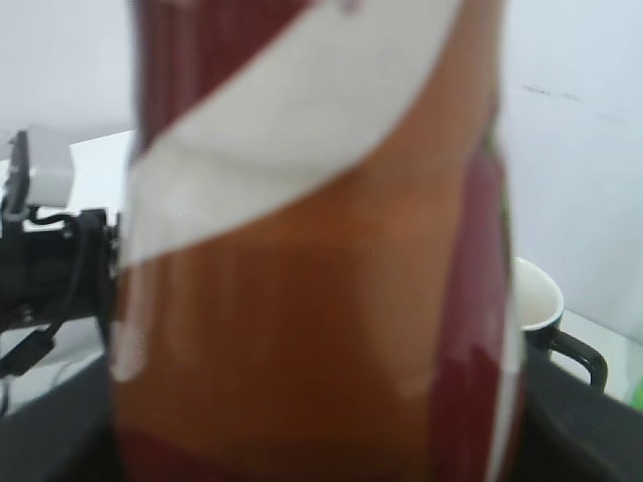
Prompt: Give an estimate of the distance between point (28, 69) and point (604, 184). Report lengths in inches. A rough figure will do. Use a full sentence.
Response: Going straight from point (28, 69) to point (604, 184) covers 26 in.

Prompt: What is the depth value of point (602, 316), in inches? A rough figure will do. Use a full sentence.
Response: From the viewpoint of this photo, point (602, 316) is 18 in away.

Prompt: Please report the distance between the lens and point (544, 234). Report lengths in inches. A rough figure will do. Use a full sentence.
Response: The camera is separated from point (544, 234) by 19 in.

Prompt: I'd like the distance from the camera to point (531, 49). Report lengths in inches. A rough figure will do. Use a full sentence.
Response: The depth of point (531, 49) is 19 in.

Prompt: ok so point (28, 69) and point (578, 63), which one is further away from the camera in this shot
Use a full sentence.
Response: Of point (28, 69) and point (578, 63), the one farther from the camera is point (28, 69).

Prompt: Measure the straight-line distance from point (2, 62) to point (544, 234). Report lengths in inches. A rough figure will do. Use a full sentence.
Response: The 3D distance between point (2, 62) and point (544, 234) comes to 26 in.

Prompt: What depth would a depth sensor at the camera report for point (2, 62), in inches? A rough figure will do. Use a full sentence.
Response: The camera is separated from point (2, 62) by 24 in.

